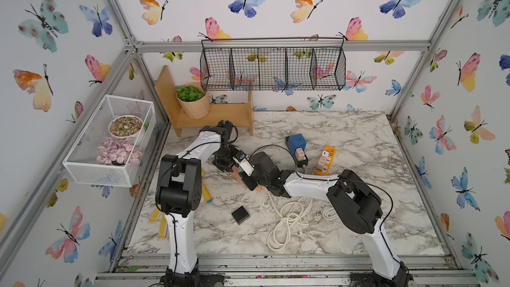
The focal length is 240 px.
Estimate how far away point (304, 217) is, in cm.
88.2
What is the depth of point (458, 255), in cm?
85.5
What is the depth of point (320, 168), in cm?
98.0
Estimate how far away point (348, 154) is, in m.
1.086
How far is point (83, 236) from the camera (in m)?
0.723
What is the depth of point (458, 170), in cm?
82.8
